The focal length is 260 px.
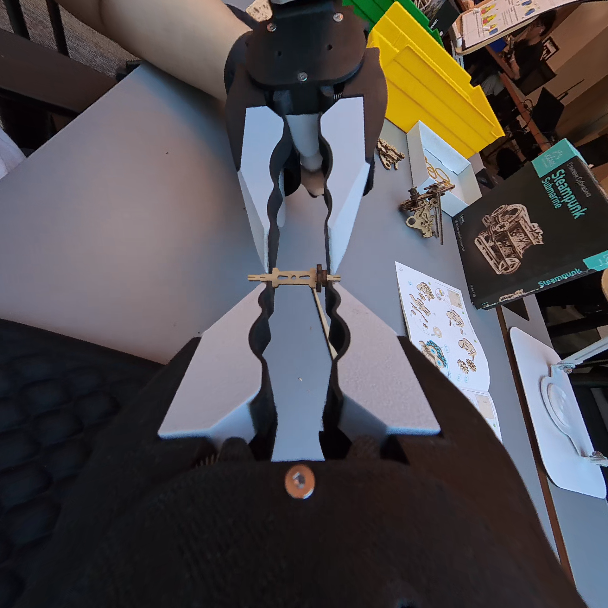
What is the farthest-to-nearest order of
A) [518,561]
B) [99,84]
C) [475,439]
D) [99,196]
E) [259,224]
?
[99,84], [99,196], [259,224], [475,439], [518,561]

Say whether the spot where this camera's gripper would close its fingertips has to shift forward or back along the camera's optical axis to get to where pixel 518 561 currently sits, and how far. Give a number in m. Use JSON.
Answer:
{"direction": "back", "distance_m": 0.112}

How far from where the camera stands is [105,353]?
0.469ft

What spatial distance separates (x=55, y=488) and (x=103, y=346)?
0.236ft

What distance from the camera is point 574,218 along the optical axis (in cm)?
31.4

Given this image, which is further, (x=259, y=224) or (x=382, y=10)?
(x=382, y=10)

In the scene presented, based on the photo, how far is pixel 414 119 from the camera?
51.7 centimetres

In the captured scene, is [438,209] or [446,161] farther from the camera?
[446,161]

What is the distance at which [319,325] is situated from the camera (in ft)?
0.799

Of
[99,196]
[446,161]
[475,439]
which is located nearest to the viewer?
[475,439]

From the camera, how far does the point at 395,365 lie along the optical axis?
0.264 ft

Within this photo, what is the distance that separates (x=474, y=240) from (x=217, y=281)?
43.0cm

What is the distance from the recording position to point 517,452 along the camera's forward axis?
1.029 ft

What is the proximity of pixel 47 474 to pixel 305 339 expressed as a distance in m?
0.169

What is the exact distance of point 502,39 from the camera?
115.82 inches

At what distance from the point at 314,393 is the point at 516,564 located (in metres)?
0.178

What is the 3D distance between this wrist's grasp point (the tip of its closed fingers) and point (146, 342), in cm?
11.1

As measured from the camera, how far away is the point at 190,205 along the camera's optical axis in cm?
22.5

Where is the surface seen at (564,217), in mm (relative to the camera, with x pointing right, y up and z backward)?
(331, 110, -324)

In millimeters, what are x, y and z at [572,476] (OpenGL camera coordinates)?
(363, -234, -346)

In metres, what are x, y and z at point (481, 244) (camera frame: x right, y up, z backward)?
(0.290, 0.097, -0.416)

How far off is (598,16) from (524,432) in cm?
799.8

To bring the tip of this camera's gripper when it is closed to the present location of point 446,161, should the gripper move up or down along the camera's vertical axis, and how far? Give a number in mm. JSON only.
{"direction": "up", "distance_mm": 309}

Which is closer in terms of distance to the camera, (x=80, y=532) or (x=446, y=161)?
(x=80, y=532)

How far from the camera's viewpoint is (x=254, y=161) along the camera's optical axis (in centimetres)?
15.0

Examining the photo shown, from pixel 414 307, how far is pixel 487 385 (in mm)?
143

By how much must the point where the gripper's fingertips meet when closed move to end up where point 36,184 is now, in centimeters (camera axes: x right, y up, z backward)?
(-18.0, 6.8, -1.9)
